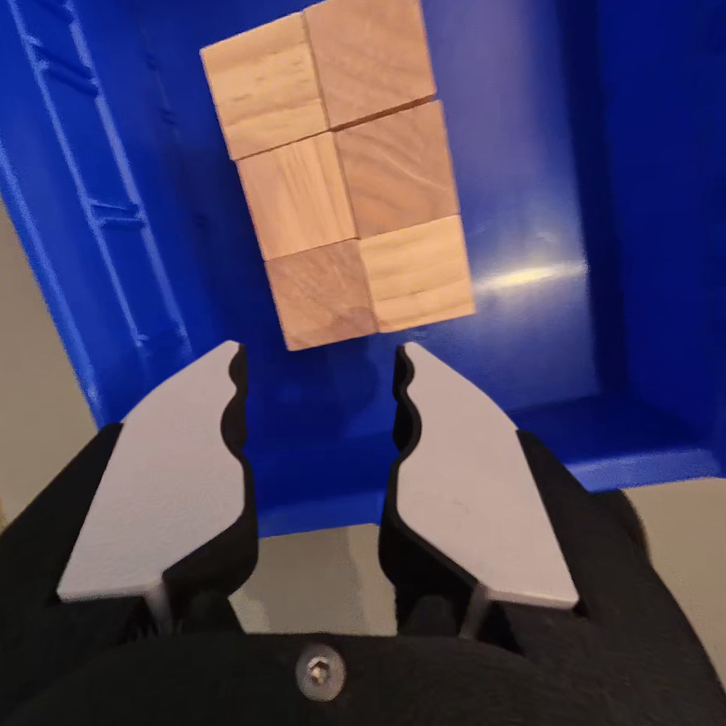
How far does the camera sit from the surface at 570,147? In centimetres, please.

19.3 centimetres

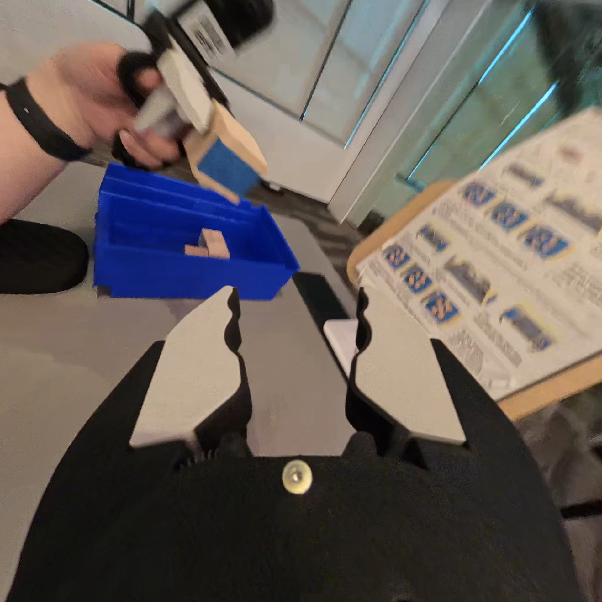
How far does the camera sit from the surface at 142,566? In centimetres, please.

4.0 centimetres

